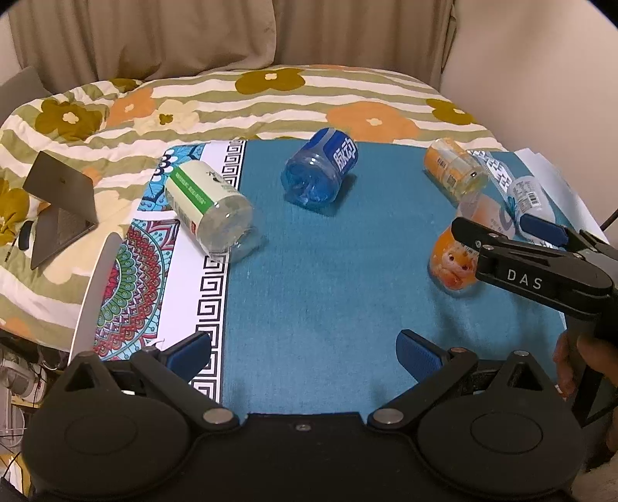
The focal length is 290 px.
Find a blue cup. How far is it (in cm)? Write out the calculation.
Location: (322, 172)
Endpoints: (294, 154), (342, 182)
Span in pixels = sqrt((342 - 294)^2 + (182 - 154)^2) = 56 px
Actual span: about 5.7 cm
Depth = focal length * actual span / span in pixels = 290 * 5.7 / 56 = 29.5 cm
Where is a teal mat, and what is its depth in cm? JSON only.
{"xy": [309, 270], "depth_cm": 27.5}
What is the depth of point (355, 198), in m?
0.331
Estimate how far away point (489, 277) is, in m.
0.143
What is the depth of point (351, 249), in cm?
29.0
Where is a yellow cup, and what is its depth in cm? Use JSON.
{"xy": [454, 172], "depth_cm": 31.0}
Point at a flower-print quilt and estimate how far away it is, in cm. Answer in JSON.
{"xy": [270, 100], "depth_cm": 83.0}
